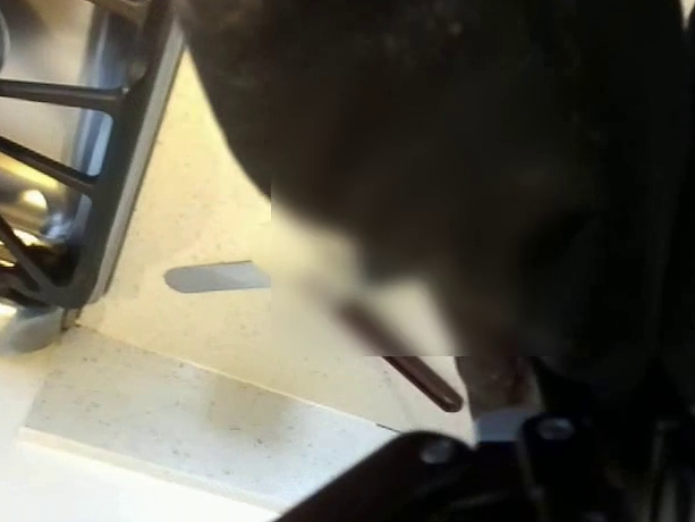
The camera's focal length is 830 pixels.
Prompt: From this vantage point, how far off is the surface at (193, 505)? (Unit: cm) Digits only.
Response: 63.9

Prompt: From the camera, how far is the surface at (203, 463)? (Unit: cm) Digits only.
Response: 65.7

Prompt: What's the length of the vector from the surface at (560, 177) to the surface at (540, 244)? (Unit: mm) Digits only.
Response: 11

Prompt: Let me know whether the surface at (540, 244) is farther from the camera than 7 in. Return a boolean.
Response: False

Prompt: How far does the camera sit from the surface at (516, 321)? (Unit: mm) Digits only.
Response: 135

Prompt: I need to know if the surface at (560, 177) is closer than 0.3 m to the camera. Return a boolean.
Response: True

